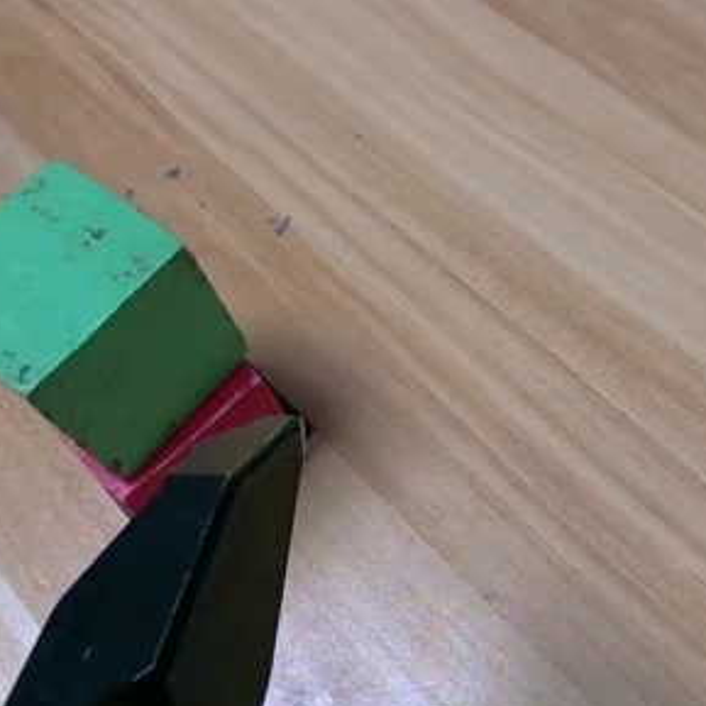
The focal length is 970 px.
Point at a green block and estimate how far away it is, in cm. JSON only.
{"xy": [72, 296], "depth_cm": 17.3}
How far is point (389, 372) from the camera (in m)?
0.25
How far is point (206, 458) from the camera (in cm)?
11.0
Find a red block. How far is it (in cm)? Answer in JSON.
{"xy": [245, 396], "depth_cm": 20.8}
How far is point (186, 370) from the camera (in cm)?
19.4
